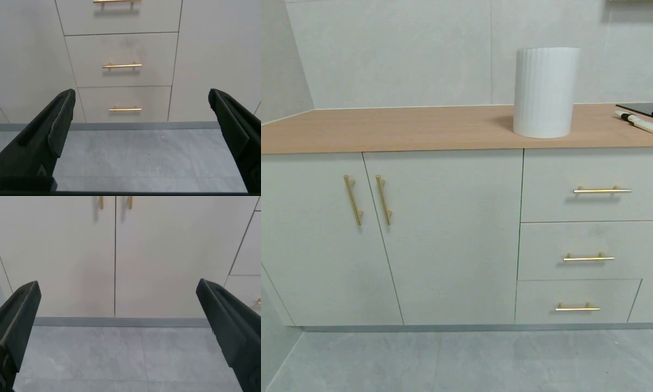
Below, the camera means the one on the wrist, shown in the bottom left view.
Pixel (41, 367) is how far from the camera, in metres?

0.831 m, roughly.

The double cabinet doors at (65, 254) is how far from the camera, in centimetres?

Depth: 71.9 cm.

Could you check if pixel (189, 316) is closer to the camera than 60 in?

Yes

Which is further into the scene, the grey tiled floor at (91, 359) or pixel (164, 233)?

I think the grey tiled floor at (91, 359).

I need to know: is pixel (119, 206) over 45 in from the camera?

No

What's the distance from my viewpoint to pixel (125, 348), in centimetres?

Close to 93.5 cm.

